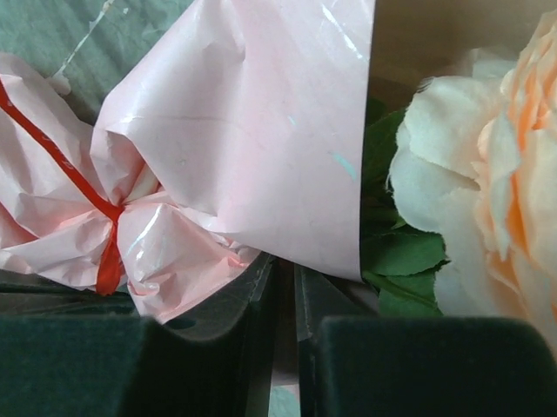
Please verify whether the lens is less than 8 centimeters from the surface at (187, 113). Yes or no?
no
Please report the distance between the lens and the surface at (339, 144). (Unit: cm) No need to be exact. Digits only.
8
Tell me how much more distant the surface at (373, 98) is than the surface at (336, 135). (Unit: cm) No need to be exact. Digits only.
4
